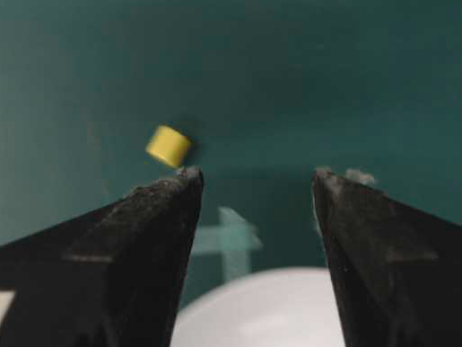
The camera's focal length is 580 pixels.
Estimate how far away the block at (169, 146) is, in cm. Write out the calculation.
Real size ≈ 1.6 cm
Opposite edges: (161, 162), (178, 131)
Size in pixels = √((178 - 161)² + (162 - 131)²) = 35 px
Distance from the camera = focal length × real size / size in pixels = 580 × 1.6 / 35 = 26.5 cm
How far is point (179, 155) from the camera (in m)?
0.27
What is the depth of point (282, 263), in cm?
27.7
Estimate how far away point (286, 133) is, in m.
0.29
